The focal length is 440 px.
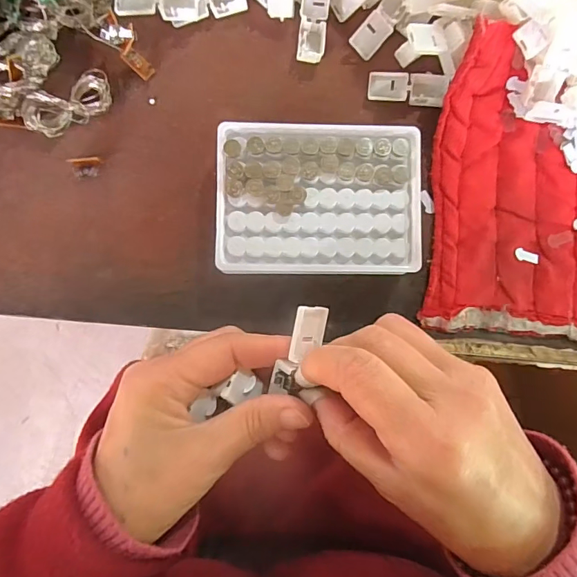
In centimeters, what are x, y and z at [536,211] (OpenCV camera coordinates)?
(17.7, -5.5, 30.8)

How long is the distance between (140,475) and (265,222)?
0.521ft

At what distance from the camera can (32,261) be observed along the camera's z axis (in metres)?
0.31

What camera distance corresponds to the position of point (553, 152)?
30.8 cm

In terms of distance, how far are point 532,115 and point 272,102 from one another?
0.606ft

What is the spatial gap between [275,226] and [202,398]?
0.385 ft

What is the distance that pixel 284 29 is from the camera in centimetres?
31.2

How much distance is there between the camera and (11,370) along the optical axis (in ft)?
3.36

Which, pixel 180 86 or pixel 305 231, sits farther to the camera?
pixel 180 86

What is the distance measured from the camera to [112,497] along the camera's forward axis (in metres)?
0.19

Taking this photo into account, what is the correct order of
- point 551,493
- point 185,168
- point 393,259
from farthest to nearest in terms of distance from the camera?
point 185,168
point 393,259
point 551,493

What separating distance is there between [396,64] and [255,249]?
0.568ft

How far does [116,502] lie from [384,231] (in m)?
0.21

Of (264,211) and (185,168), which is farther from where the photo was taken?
(185,168)

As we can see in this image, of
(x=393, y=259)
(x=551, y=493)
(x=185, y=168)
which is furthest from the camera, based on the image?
(x=185, y=168)

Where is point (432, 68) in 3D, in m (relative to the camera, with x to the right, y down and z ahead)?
(0.104, -0.159, 0.308)

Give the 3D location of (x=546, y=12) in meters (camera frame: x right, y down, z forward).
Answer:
(0.162, -0.173, 0.266)

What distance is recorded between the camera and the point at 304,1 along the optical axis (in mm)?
303

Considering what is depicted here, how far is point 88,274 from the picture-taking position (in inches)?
12.11

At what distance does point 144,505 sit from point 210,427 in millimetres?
41

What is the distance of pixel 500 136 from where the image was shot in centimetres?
30.7

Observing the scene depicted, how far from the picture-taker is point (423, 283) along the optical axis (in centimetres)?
31.0

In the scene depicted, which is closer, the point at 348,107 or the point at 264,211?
the point at 264,211
